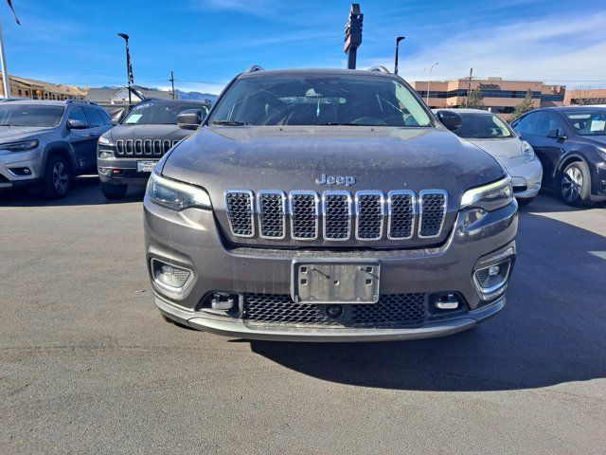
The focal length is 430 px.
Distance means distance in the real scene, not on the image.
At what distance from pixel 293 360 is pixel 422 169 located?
1.37 m

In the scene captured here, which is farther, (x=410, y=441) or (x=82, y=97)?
(x=82, y=97)

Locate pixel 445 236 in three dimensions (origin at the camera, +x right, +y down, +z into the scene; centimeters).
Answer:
(73, 5, 219)

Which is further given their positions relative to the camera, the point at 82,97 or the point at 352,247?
the point at 82,97

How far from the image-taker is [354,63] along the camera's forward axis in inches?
463

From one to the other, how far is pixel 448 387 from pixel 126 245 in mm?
3895

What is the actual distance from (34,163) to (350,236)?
6915 millimetres

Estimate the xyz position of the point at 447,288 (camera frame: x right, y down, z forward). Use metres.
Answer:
(0.73, 0.31, 2.17)

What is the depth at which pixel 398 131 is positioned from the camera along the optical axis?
121 inches

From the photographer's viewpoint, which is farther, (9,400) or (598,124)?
(598,124)

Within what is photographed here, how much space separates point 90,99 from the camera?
198 feet

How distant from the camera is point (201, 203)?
86.8 inches

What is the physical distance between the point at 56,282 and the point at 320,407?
2.81 metres

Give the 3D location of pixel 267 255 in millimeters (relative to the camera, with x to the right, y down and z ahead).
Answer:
(-173, 136, 2102)

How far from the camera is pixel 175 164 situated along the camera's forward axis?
2.45m

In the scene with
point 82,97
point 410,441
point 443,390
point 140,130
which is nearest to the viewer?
point 410,441

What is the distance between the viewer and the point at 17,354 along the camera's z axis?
2.65 meters

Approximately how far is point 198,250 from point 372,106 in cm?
213

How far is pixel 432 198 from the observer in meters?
2.18

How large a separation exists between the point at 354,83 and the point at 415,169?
6.14ft

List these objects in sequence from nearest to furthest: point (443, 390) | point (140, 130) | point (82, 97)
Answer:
1. point (443, 390)
2. point (140, 130)
3. point (82, 97)

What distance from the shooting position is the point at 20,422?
2.05 m

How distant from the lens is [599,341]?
2.89m
